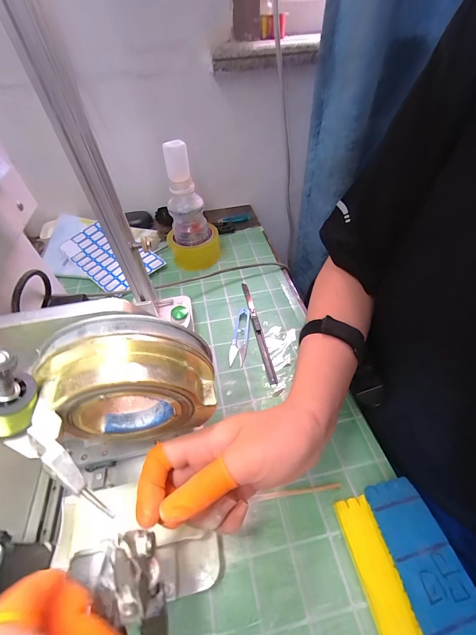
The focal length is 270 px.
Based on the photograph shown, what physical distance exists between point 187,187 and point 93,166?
185mm

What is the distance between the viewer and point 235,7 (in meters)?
0.418

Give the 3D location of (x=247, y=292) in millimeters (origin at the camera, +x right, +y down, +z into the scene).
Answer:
(17, -43, 464)

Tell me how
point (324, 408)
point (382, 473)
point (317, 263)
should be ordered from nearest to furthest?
point (324, 408), point (382, 473), point (317, 263)

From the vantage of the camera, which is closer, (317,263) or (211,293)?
(211,293)

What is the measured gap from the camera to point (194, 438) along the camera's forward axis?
0.666ft

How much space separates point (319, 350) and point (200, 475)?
159 millimetres

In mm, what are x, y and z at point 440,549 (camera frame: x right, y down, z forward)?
(171, 195, 223)

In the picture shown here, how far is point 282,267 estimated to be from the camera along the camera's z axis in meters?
0.502

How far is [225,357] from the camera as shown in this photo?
38.2 centimetres

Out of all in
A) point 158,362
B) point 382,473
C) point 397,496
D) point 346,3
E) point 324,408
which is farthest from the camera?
point 346,3

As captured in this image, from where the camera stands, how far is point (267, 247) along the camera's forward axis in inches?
21.52

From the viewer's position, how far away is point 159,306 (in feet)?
1.389

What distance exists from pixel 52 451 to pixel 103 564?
2.77 inches

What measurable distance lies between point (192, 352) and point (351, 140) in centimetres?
53.4

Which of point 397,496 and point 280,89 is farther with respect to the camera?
point 280,89

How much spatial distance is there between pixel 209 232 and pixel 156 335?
1.248ft

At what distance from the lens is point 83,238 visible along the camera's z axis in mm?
548

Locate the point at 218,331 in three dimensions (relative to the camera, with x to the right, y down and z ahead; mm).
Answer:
(-30, 22, 414)

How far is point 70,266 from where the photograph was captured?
520 mm

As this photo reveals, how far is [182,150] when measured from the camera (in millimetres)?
393

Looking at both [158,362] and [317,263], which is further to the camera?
[317,263]

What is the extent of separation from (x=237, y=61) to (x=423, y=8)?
1.065 ft
